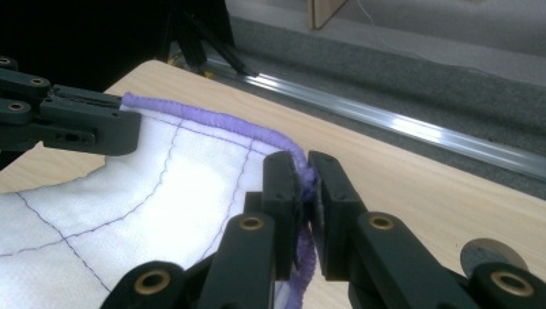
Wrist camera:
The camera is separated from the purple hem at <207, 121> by 0.121 m.
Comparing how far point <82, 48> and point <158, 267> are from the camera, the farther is point <82, 48>.
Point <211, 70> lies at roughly 1.506 m from the camera.
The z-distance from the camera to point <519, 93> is 1.149 m.
